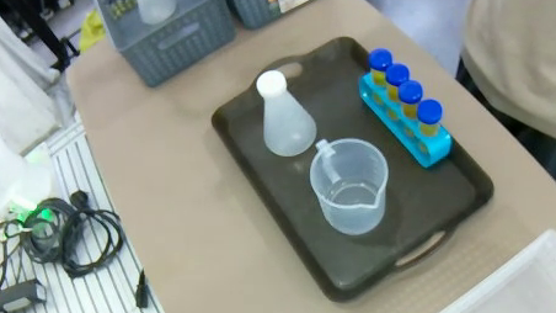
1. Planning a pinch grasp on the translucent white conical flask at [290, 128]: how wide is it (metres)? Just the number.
0.06
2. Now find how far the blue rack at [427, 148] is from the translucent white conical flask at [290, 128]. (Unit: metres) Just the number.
0.20
